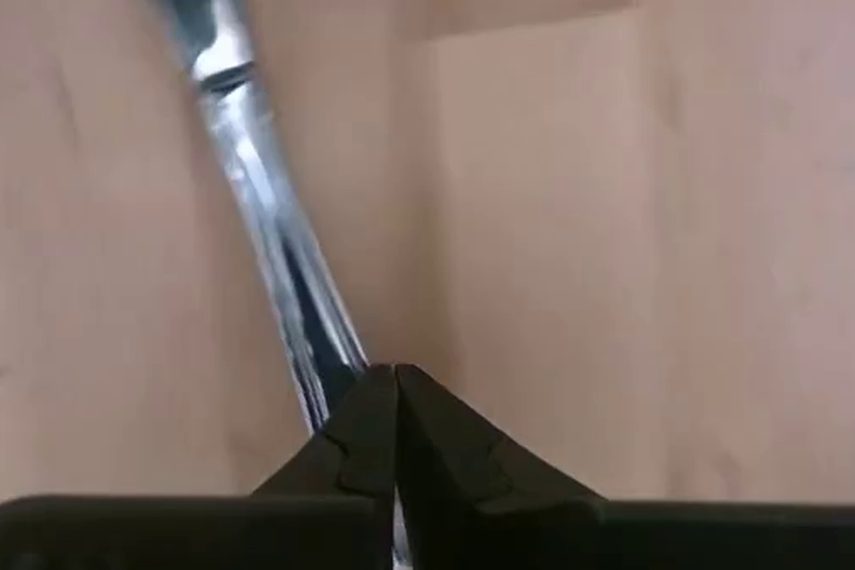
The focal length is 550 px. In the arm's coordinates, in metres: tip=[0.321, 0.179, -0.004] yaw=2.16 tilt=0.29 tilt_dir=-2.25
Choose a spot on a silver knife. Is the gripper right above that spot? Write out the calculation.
Silver knife: at (312, 358)
Going straight down, the gripper lands at: (401, 378)
Gap right in the picture ≈ -0.019 m
Gap up in the picture ≈ 0.004 m
Picture right, in the arm's axes = (cos(yaw), sin(yaw)) = (cos(2.16), sin(2.16)) = (-0.556, 0.831)
Picture up, in the arm's axes = (-sin(yaw), cos(yaw)) = (-0.831, -0.556)
Move = gap right × picture right + gap up × picture up = -0.019 × (-0.556, 0.831) + 0.004 × (-0.831, -0.556) = (0.007, -0.018) m
New position = tip + move = (0.321, 0.179) + (0.007, -0.018) = (0.328, 0.161) m
Distance to move = √(0.007² + (-0.018)²) = 0.019 m
Lined up (within 0.02 m)? 0.019 < 0.02, so yes
